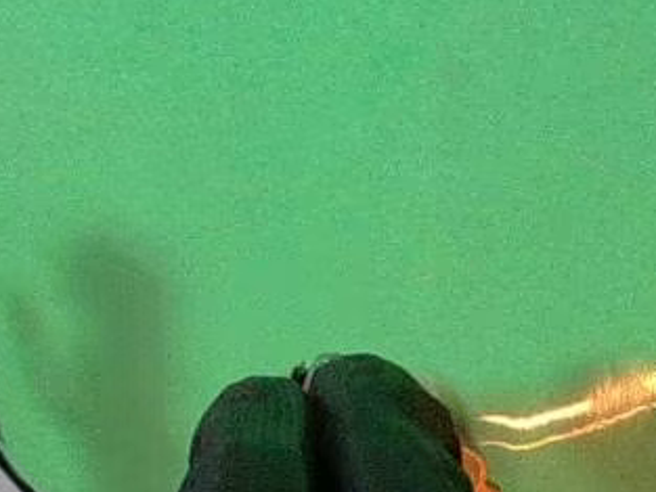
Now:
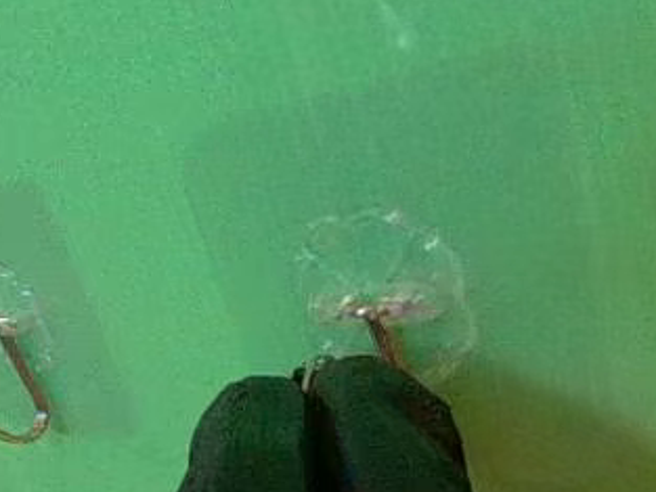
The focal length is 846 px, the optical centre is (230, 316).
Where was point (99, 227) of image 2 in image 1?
out of view
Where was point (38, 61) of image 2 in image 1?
out of view
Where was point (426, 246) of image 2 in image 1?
out of view
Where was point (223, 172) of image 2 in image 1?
out of view
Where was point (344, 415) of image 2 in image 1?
on the gripper
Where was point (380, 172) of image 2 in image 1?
out of view
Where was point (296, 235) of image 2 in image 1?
out of view
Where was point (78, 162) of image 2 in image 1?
out of view
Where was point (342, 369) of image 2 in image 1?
on the gripper
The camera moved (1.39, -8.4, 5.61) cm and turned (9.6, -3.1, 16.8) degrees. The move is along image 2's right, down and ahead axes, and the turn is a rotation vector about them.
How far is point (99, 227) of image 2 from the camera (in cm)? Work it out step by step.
Same point in image 1: out of view, so can't triangulate
Depth ≈ 14.3 cm
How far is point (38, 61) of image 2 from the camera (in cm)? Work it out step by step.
Same point in image 1: out of view, so can't triangulate
Depth ≈ 13.3 cm
